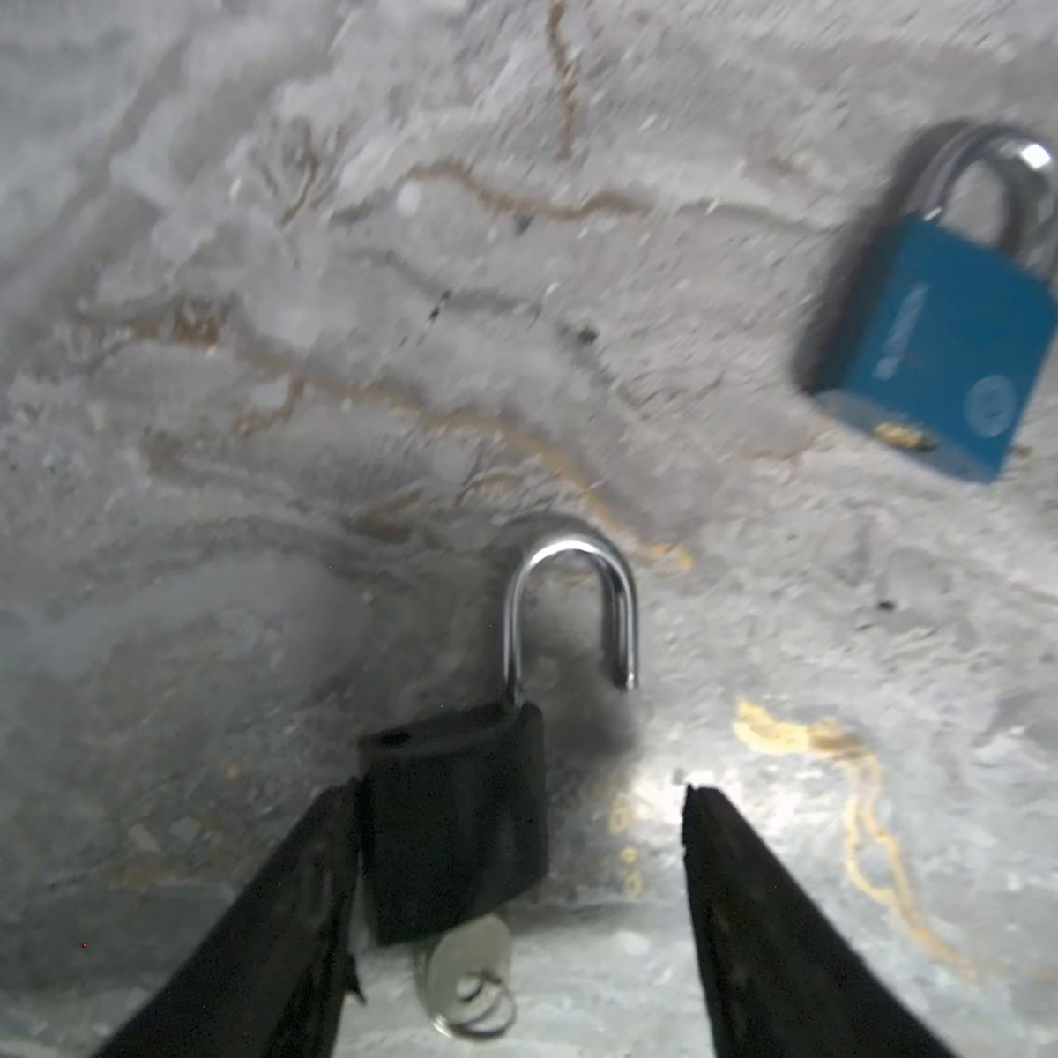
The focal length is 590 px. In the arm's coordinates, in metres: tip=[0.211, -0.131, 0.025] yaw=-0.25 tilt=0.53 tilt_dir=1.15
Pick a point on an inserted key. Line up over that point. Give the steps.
Inserted key: pixel (471, 957)
Where the gripper would land: (518, 832)
Error right in the picture ≈ -0.007 m
Error up in the picture ≈ -0.024 m
Picture right, in the arm's axes = (cos(yaw), sin(yaw)) = (cos(-0.25), sin(-0.25)) = (0.969, -0.247)
Picture up, in the arm's axes = (-sin(yaw), cos(yaw)) = (0.247, 0.969)
Move = error right · picture right + error up · picture up = -0.007 · (0.969, -0.247) + (-0.024) · (0.247, 0.969) = (-0.013, -0.022) m
Target = tip + move = (0.211, -0.131) + (-0.013, -0.022) = (0.198, -0.153) m
Length of the move = √((-0.013)² + (-0.022)²) = 0.026 m
Lined up before moving (within 0.02 m)? 0.026 ≥ 0.02, so no
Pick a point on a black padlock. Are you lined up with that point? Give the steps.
Black padlock: pixel (453, 825)
Where the gripper would land: (518, 832)
Error right in the picture ≈ -0.011 m
Error up in the picture ≈ 0.002 m
Picture right, in the arm's axes = (cos(yaw), sin(yaw)) = (cos(-0.25), sin(-0.25)) = (0.969, -0.247)
Picture up, in the arm's axes = (-sin(yaw), cos(yaw)) = (0.247, 0.969)
Move = error right · picture right + error up · picture up = -0.011 · (0.969, -0.247) + 0.002 · (0.247, 0.969) = (-0.010, 0.005) m
Target = tip + move = (0.211, -0.131) + (-0.010, 0.005) = (0.201, -0.126) m
Length of the move = √((-0.010)² + 0.005²) = 0.011 m
Lined up (within 0.02 m)? 0.011 < 0.02, so yes
